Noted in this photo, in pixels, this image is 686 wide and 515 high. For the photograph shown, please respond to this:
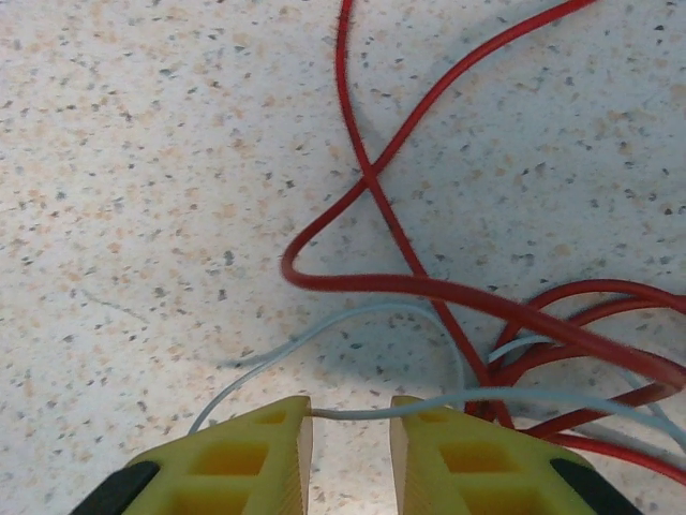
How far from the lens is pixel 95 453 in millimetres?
138

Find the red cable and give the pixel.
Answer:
(429, 287)

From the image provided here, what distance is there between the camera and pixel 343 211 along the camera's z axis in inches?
4.87

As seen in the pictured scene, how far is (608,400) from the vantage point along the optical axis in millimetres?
105

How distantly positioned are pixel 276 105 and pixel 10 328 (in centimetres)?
12.3

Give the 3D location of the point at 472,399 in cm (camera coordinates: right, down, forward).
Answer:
(3.3, 3.6, 11.0)

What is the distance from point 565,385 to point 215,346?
0.330 feet

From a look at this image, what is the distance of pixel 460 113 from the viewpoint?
0.118 m

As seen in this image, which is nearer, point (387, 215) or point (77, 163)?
point (387, 215)

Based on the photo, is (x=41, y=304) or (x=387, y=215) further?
(x=41, y=304)

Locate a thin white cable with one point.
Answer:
(323, 327)

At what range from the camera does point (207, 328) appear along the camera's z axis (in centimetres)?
13.2

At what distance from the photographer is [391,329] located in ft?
0.392

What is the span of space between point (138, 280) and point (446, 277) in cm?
9.8

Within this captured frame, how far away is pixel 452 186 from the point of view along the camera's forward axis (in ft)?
0.386

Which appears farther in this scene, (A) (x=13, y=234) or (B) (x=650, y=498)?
(A) (x=13, y=234)

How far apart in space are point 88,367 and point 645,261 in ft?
0.561

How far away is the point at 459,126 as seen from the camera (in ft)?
0.387

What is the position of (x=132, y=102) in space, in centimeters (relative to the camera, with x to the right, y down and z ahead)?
(-7.2, -5.4, 14.1)
